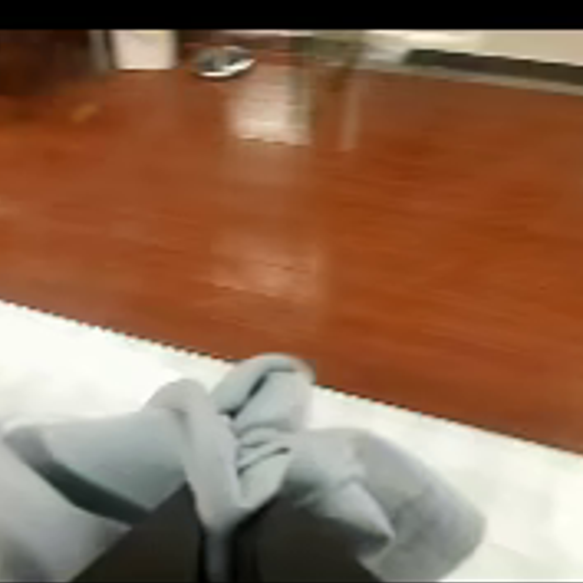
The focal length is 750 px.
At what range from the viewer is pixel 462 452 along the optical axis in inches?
32.12

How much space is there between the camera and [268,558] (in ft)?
0.48

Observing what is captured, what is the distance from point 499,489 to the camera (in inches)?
30.88

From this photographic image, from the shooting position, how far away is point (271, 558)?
0.14 m

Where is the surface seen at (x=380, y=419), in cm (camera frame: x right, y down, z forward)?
(9.9, 14.3, 84.7)

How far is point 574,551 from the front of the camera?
0.74m

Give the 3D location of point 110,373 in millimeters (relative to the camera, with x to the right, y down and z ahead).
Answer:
(-221, 100, 901)

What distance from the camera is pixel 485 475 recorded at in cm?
79.6

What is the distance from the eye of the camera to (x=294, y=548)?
0.468ft

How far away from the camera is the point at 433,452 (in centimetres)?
81.8

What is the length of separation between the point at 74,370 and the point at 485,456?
48.7 centimetres

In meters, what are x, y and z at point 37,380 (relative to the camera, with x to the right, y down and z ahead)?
(-0.310, 0.108, 0.895)

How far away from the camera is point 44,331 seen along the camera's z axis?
3.133 feet
